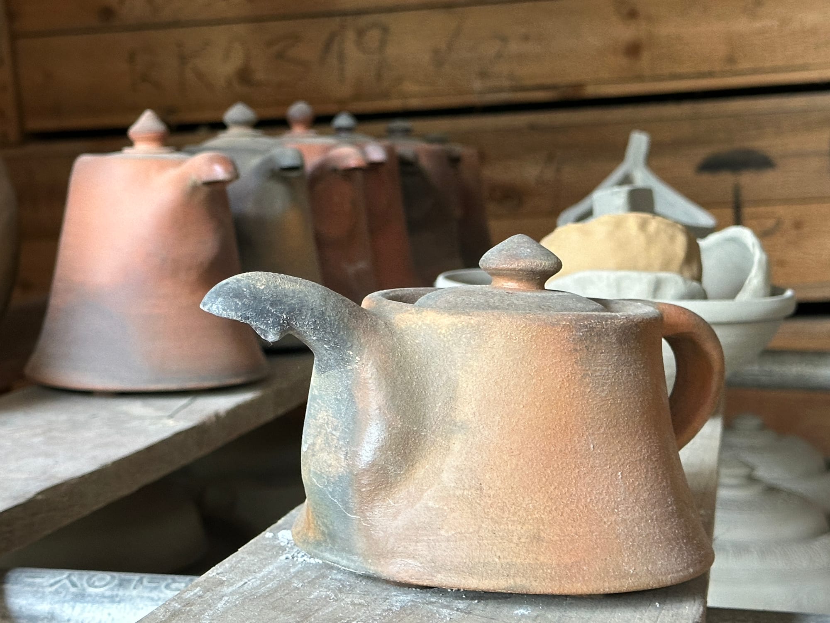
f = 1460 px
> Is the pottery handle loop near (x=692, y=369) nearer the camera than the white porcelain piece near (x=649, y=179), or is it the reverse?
The pottery handle loop
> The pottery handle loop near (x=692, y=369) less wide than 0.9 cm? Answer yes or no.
No
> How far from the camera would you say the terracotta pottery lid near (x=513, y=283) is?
About 61.1 cm
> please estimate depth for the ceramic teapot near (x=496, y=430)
About 57.8 cm
